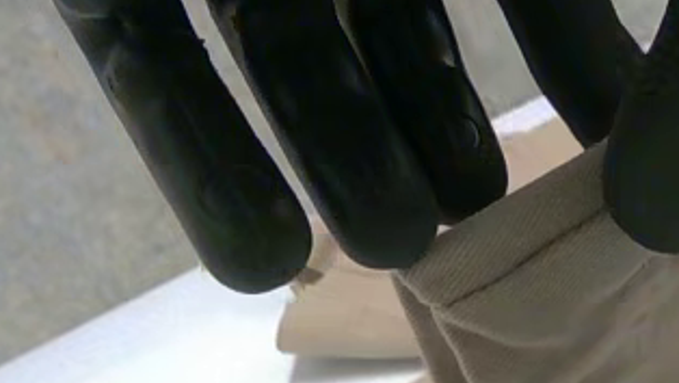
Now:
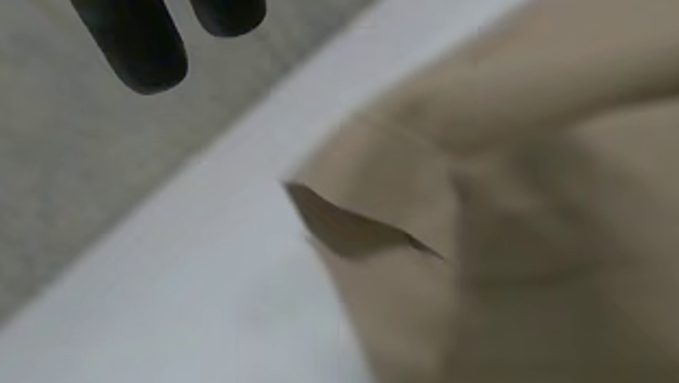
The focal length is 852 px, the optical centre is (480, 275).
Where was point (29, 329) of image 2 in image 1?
[199, 283]
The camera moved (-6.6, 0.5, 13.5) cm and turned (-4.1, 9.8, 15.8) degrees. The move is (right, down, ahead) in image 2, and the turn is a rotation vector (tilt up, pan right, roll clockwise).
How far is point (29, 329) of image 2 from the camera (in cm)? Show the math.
Match in image 1: (199, 283)
Lens distortion: small
Without the rotation = (199, 283) rotated by (4.1, -9.8, -15.8) degrees = (34, 324)
Parallax in x = 34 - 29 = 5 px, too small to triangulate
Depth by eye: about 52.7 cm
